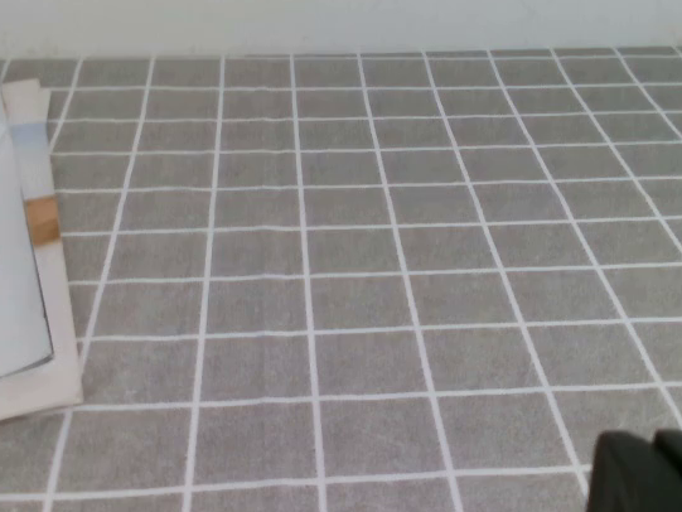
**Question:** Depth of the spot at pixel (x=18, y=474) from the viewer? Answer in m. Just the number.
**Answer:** 0.283

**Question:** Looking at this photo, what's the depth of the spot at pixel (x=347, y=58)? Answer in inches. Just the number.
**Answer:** 22.2

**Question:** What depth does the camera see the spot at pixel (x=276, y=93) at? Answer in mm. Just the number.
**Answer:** 519

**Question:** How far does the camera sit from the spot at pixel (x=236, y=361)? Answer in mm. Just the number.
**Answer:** 333

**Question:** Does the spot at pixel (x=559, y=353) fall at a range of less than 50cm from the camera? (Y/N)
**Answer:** Y.

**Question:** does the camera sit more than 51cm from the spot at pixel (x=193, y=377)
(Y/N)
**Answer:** N.

